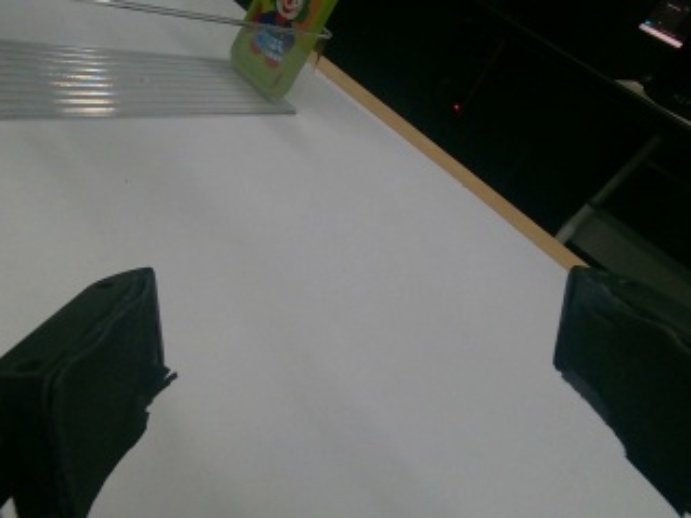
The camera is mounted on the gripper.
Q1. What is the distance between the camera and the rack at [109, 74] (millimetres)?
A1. 332 millimetres.

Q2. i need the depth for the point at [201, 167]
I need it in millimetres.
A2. 300 millimetres.

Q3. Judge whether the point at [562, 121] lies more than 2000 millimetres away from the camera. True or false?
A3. False.

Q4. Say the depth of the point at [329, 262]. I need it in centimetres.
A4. 28.7 centimetres.

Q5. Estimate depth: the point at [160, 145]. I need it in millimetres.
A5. 298 millimetres.

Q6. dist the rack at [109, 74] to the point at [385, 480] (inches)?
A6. 12.8 inches.

